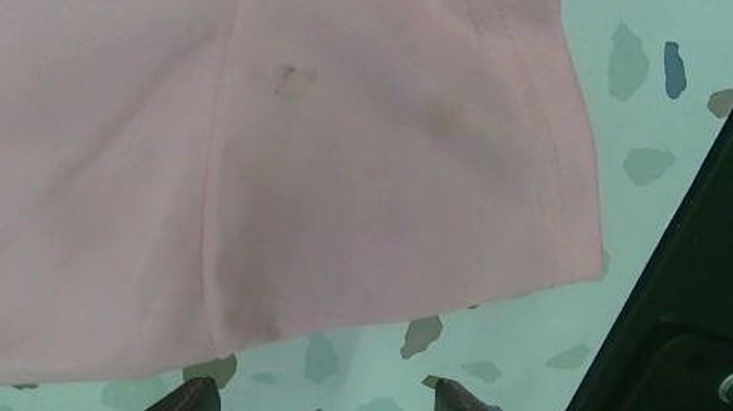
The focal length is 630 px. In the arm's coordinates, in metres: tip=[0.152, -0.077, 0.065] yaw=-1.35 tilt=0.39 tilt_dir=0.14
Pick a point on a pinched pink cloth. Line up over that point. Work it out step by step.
Pinched pink cloth: at (154, 135)
Spot straight below the gripper: (325, 283)
Offset right in the picture ~ -0.048 m
Offset up in the picture ~ 0.048 m
Picture right, in the arm's axes = (cos(yaw), sin(yaw)) = (cos(-1.35), sin(-1.35)) = (0.219, -0.976)
Picture up, in the arm's axes = (-sin(yaw), cos(yaw)) = (0.976, 0.219)
Move = offset right * picture right + offset up * picture up = -0.048 * (0.219, -0.976) + 0.048 * (0.976, 0.219) = (0.036, 0.057) m
Target = tip + move = (0.152, -0.077) + (0.036, 0.057) = (0.188, -0.020) m
Distance to move = sqrt(0.036**2 + 0.057**2) = 0.067 m
Lined up before moving (within 0.02 m)? 0.067 >= 0.02, so no
